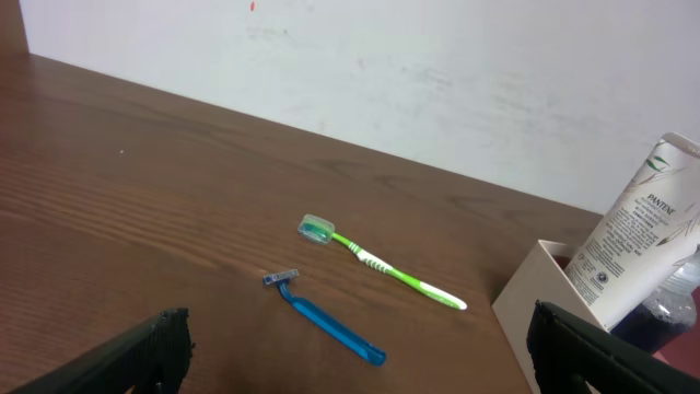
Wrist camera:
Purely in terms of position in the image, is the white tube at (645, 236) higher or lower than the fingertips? higher
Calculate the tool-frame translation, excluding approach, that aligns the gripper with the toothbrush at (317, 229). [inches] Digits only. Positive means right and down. [-1.4, 4.8]
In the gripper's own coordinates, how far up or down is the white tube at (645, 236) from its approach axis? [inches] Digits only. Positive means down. 2.2
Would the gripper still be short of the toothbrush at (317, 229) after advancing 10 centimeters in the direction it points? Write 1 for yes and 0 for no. 1
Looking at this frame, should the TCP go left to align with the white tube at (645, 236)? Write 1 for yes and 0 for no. 0
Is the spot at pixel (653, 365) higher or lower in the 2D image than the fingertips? lower
